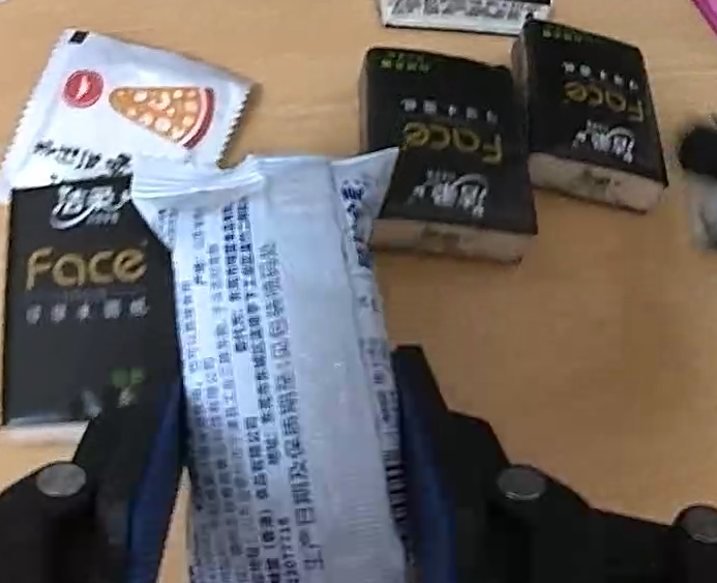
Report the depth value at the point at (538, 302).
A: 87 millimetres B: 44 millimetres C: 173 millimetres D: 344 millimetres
C
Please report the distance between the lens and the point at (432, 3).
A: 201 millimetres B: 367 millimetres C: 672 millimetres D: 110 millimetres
A
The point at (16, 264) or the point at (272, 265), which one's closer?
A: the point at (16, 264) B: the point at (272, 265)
B
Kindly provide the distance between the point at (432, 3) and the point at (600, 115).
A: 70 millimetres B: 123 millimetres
A
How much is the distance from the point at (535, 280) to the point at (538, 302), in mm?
7 millimetres
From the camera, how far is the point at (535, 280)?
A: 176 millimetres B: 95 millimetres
A
